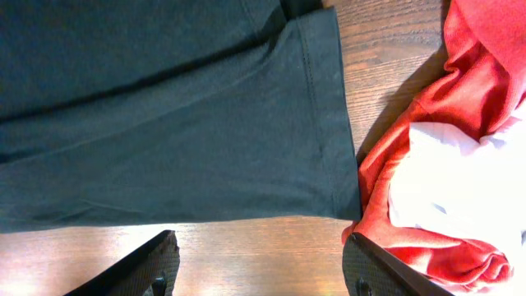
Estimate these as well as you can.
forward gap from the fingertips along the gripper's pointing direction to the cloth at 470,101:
97 millimetres.
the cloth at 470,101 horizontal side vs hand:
Right.
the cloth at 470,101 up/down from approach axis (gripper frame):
Up: 27 millimetres.
